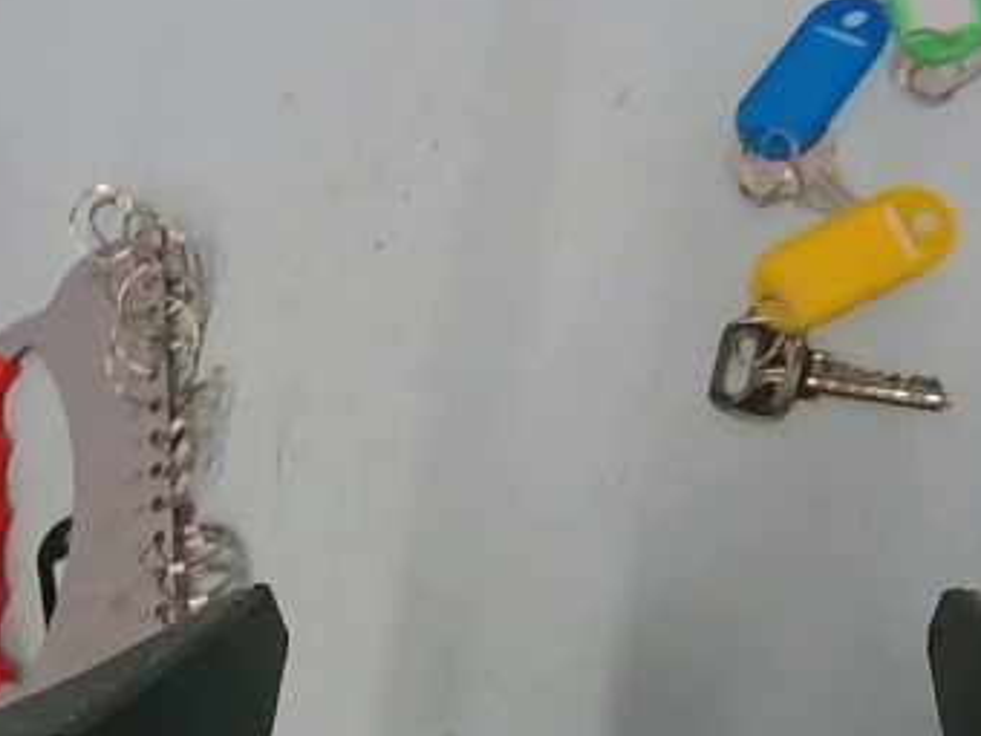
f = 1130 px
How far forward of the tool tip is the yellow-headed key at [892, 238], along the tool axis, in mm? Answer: Estimated 124 mm.
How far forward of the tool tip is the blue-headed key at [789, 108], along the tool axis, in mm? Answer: Estimated 164 mm.
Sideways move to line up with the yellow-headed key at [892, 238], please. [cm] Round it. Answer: Around 6 cm right.
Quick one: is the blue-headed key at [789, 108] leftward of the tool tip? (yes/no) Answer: no
